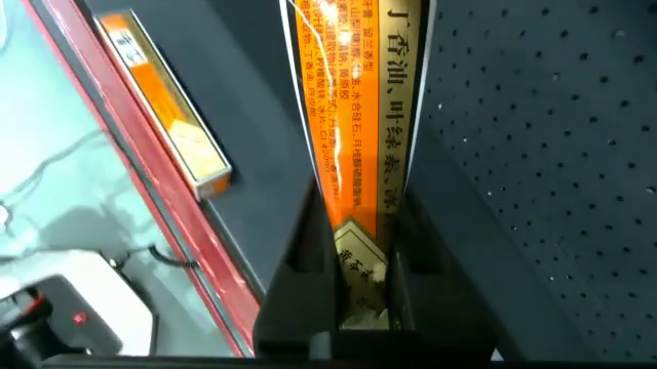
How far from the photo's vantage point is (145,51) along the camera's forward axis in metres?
0.329

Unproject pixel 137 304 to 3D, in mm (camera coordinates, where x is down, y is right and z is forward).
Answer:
(324, -504, 888)

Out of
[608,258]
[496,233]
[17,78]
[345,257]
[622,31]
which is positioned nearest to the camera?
[345,257]

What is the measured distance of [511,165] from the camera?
38.4 cm

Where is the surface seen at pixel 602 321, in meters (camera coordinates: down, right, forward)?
(0.162, 0.323, 0.391)

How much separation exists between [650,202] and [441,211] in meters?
0.189

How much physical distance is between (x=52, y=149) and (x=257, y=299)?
4.127ft

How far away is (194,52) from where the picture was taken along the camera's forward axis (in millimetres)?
380

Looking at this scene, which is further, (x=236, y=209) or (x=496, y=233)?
(x=496, y=233)

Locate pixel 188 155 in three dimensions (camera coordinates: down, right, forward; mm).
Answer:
(-26, -128, 310)

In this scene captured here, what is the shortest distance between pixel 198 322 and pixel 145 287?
214mm

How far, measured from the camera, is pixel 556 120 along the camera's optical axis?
12.73 inches

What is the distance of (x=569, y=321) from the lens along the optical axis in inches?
16.79

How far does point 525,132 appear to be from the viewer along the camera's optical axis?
13.92 inches

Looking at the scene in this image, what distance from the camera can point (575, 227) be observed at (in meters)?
0.361

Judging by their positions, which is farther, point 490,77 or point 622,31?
point 490,77

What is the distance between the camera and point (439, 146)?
0.442 m

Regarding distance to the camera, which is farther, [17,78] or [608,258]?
[17,78]

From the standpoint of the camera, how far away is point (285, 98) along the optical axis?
397 mm

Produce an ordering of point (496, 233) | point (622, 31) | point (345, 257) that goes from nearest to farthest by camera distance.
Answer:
1. point (345, 257)
2. point (622, 31)
3. point (496, 233)

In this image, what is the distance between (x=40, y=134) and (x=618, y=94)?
1543 millimetres

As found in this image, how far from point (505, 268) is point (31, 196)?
1407 mm

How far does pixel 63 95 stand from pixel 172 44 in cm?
116.7
